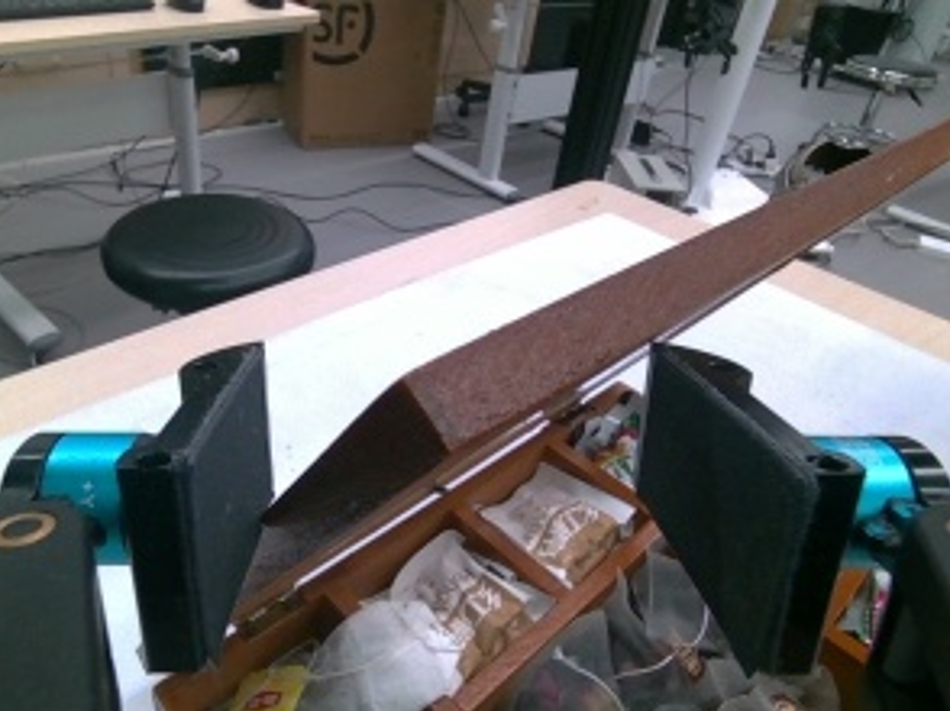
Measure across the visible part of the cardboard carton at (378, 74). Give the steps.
Actual size ≈ 55.0 cm
Endpoints: (285, 74), (437, 74)
Size in pixels = 437 - 285 = 152 px
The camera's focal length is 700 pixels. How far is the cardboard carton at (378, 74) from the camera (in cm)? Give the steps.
Depth = focal length × actual size / size in pixels = 700 × 55.0 / 152 = 253.3 cm
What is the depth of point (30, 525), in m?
0.069
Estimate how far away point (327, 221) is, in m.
2.084
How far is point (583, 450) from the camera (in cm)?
32.3
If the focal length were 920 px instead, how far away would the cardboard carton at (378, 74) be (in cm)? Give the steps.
Depth = focal length × actual size / size in pixels = 920 × 55.0 / 152 = 332.9 cm
